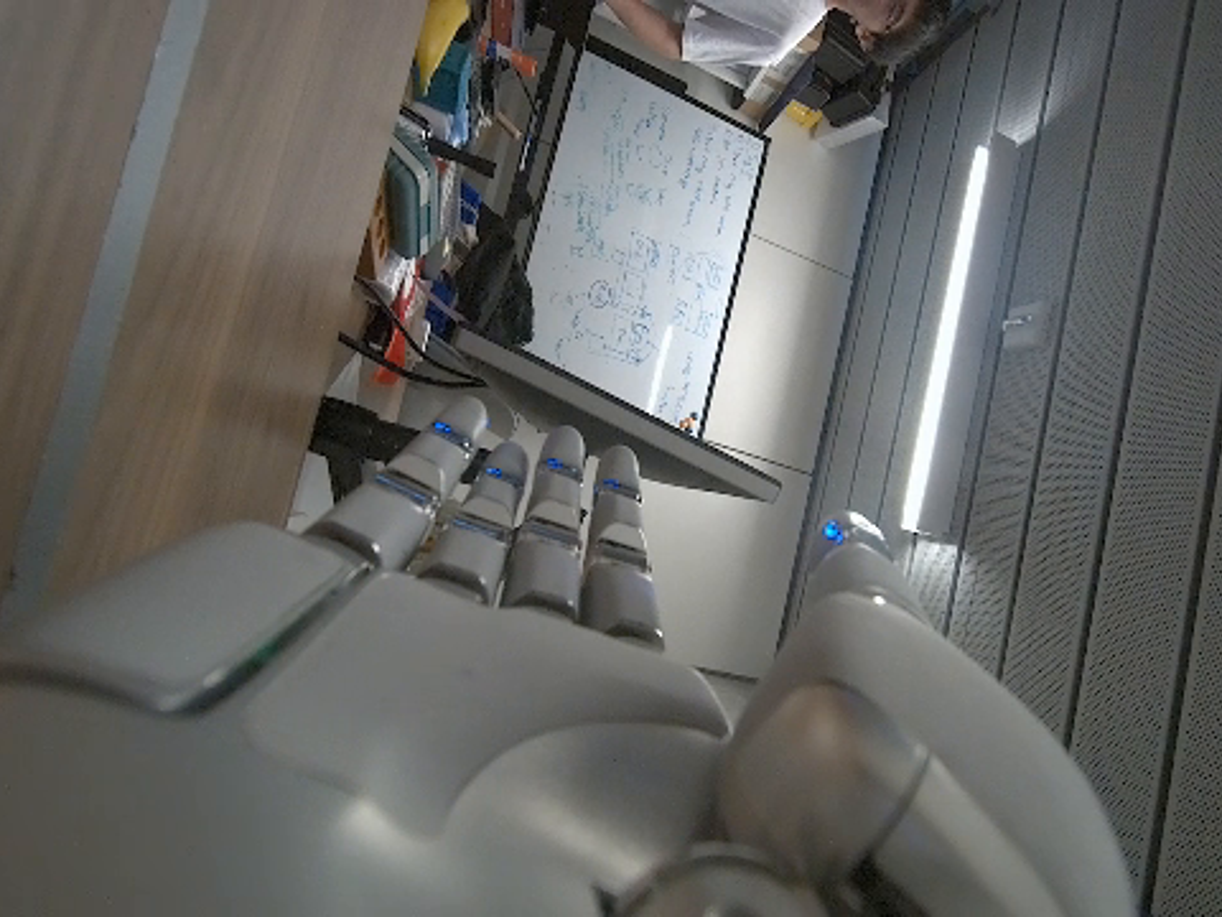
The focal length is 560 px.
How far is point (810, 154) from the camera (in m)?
2.524
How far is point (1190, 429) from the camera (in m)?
1.257
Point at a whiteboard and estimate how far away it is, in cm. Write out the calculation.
Pixel: (655, 169)
Edges: (540, 217), (739, 264)
Size in pixels = √((739 - 540)² + (264 - 217)²) = 204 px
Physical size ≈ 75.8 cm
Distance from the camera = focal length × physical size / size in pixels = 560 × 75.8 / 204 = 208.1 cm
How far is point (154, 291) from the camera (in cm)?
21.6
